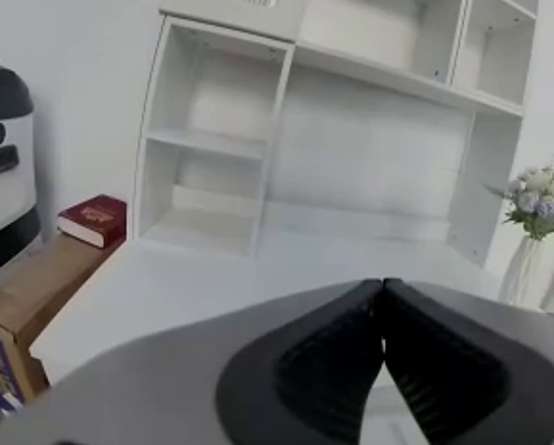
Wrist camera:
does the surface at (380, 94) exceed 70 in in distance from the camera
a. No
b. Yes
a. No
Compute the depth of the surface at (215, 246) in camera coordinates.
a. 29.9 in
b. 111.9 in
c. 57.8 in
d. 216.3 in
a. 29.9 in
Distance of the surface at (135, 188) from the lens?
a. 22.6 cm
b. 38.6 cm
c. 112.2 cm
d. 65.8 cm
d. 65.8 cm
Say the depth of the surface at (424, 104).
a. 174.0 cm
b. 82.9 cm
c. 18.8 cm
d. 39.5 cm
b. 82.9 cm
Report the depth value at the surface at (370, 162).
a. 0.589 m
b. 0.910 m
b. 0.910 m
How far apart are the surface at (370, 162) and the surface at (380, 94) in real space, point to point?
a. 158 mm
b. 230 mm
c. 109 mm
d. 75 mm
b. 230 mm
